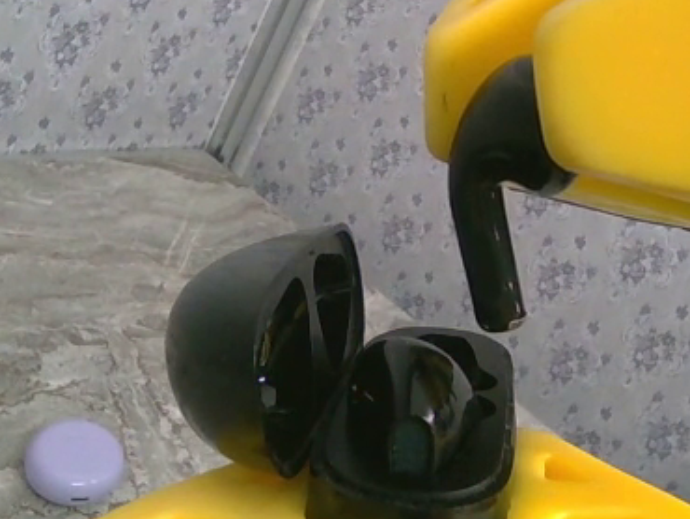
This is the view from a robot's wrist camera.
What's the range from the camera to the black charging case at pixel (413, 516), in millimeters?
66 mm.
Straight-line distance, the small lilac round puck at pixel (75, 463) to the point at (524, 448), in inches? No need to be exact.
14 in.
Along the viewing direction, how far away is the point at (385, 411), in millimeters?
73 mm.
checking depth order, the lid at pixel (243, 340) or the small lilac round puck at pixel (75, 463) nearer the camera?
The lid.
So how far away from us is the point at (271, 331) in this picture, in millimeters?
76 mm.
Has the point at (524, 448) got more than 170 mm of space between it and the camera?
No.
